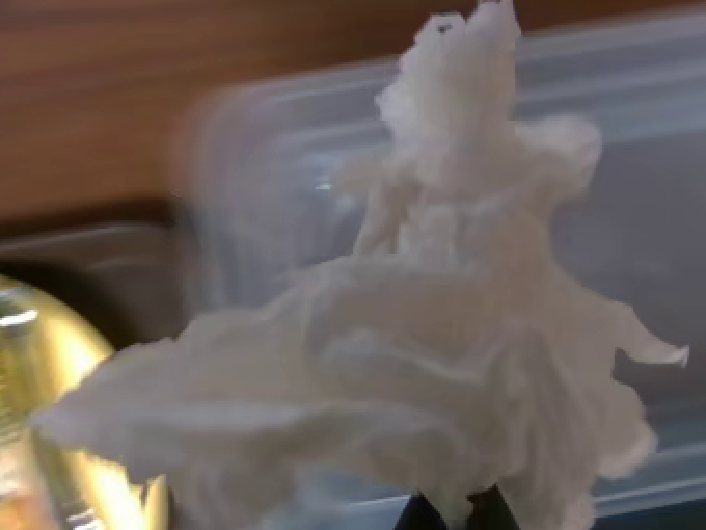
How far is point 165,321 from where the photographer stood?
29.3 cm

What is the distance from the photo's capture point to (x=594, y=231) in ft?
0.922

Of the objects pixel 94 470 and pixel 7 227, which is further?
pixel 7 227

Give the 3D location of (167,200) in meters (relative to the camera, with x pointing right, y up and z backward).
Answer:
(-0.077, 0.027, -0.301)

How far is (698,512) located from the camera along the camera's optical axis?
266mm

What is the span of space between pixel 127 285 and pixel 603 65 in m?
0.225

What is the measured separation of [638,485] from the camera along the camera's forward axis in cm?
26.9

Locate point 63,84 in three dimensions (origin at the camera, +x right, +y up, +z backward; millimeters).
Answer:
(-123, 77, -311)

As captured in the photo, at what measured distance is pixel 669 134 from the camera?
11.11 inches

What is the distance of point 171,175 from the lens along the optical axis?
302 mm

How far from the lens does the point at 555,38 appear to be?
0.292 m

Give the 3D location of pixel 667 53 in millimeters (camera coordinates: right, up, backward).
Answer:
(140, 94, -286)

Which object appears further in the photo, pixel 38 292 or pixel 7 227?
pixel 7 227

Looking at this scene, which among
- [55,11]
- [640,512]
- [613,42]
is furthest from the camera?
[55,11]

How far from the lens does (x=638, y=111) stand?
0.285 m

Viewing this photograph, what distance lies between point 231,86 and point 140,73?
0.130 feet

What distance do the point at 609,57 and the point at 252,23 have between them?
0.517 feet

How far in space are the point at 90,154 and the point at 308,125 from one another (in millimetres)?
94

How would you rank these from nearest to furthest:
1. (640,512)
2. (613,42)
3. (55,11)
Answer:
(640,512), (613,42), (55,11)

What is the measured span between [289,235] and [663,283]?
0.161 m

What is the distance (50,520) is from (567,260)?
23.4 centimetres

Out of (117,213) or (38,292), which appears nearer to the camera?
(38,292)

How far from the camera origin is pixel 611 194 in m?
0.282
